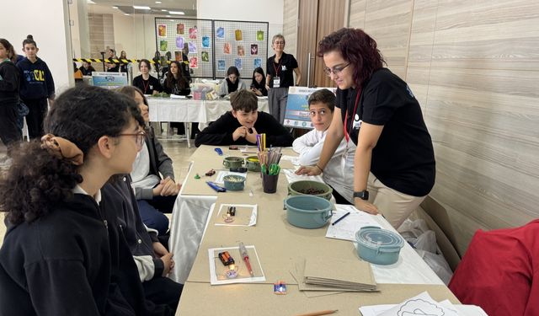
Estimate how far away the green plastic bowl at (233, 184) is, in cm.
182.8
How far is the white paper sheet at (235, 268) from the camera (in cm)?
113.1
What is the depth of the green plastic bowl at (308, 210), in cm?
143.2
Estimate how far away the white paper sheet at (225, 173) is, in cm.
207.0
